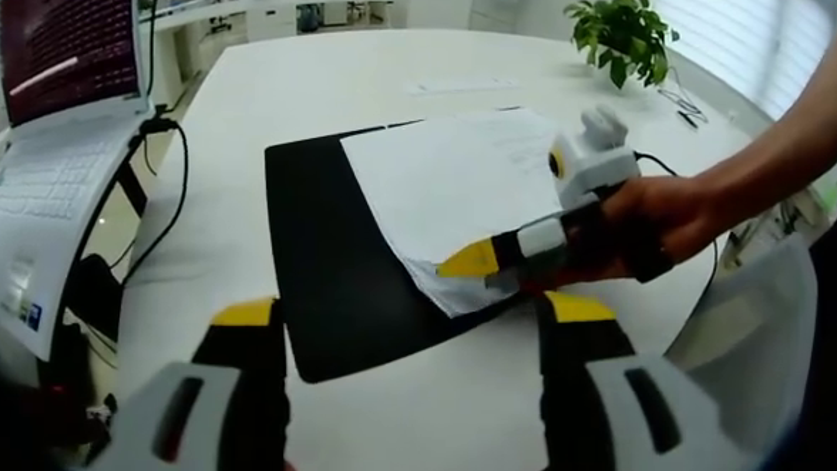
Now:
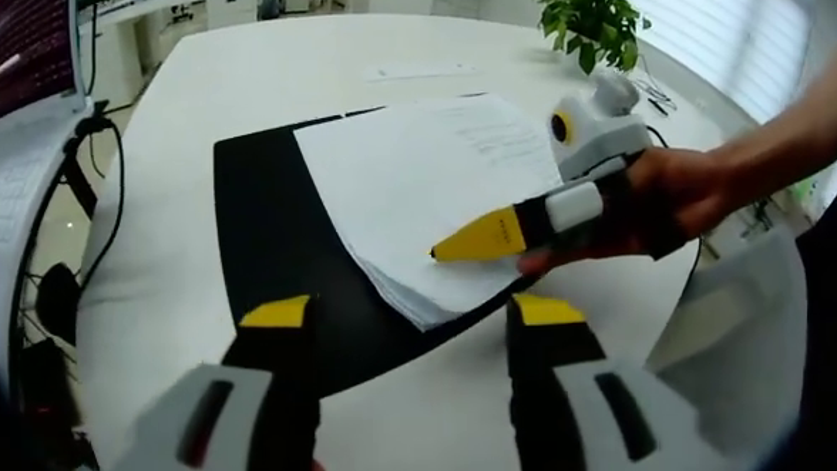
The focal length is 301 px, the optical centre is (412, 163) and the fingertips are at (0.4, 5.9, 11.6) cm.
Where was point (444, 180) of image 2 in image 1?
[479, 187]
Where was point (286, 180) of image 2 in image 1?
[333, 184]
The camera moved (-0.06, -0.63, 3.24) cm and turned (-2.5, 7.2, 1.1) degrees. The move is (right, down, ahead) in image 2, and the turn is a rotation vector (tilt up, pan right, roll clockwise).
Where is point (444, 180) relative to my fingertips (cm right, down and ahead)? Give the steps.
Same point in image 1: (479, 187)
Lens distortion: small
With the camera's turn undone = (479, 187) rotated by (2.5, -7.2, -1.1) degrees = (440, 173)
Disparity in y = 173 - 180 = -7 px, too small to triangulate
Depth by eye: about 33.2 cm
Right of the camera = (x - centre x) * depth / focal length = (444 - 412) * 33.2 / 301 = 3.5 cm
Down from the camera = (y - centre y) * depth / focal length = (180 - 163) * 33.2 / 301 = 1.9 cm
Offset = (right, down, depth) - fingertips = (3.5, 1.9, 33.2) - (0.4, 5.9, 11.6) = (3.1, -4.0, 21.6) cm
Would the fingertips close on that exact spot? no
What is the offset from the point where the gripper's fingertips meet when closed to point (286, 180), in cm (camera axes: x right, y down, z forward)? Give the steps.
Same point in image 1: (333, 184)
Lens distortion: small
With the camera's turn undone = (333, 184) rotated by (2.5, -7.2, -1.1) degrees = (292, 173)
Disparity in y = 173 - 180 = -7 px, too small to triangulate
Depth by eye: about 30.4 cm
Right of the camera: about -13.5 cm
Down from the camera: about 1.7 cm
Offset = (right, down, depth) - fingertips = (-13.5, 1.7, 30.4) - (0.4, 5.9, 11.6) = (-13.9, -4.2, 18.8) cm
Would the fingertips close on that exact spot? no
